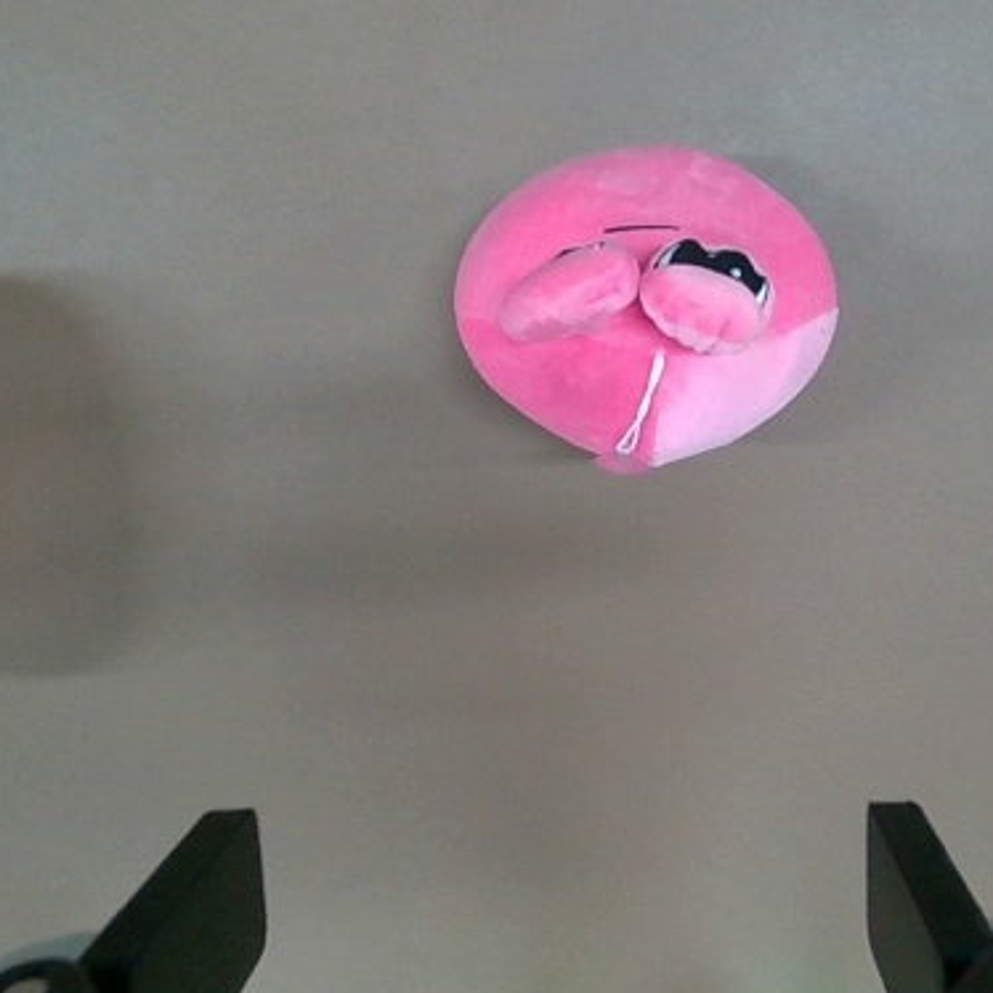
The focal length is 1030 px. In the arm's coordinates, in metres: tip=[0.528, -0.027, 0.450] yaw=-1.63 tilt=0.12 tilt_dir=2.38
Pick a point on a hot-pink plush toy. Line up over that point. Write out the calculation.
Hot-pink plush toy: pixel (646, 301)
Spot straight below the gripper: (655, 436)
Offset right in the image ≈ -0.002 m
Offset up in the image ≈ 0.065 m
Image right, in the arm's axes = (cos(yaw), sin(yaw)) = (cos(-1.63), sin(-1.63)) = (-0.059, -0.998)
Image up, in the arm's axes = (-sin(yaw), cos(yaw)) = (0.998, -0.059)
Move = offset right × image right + offset up × image up = -0.002 × (-0.059, -0.998) + 0.065 × (0.998, -0.059) = (0.065, -0.002) m
Goal = tip + move = (0.528, -0.027) + (0.065, -0.002) = (0.593, -0.029) m
Length of the move = √(0.065² + (-0.002)²) = 0.065 m
Lined up already (within 0.02 m)? 0.065 ≥ 0.02, so no
